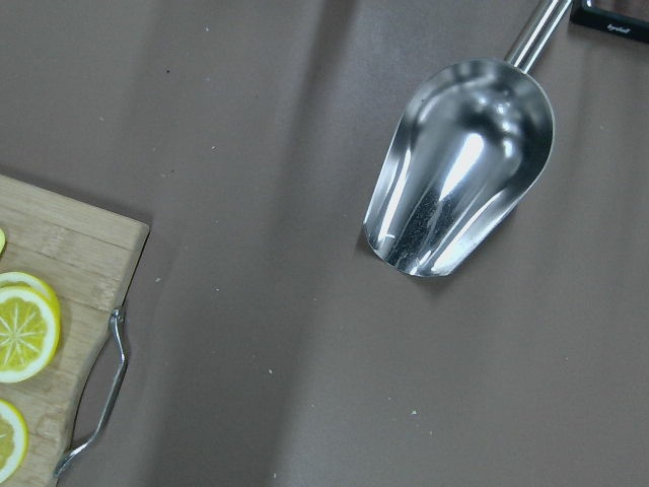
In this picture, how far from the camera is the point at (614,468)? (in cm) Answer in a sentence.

Measured from the camera, the point at (614,468) is 32.0 centimeters away.

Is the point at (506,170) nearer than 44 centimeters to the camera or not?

yes

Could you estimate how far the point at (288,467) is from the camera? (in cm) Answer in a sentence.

The distance between the lens and the point at (288,467) is 32.2 centimeters.

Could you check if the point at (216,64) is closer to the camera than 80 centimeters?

yes

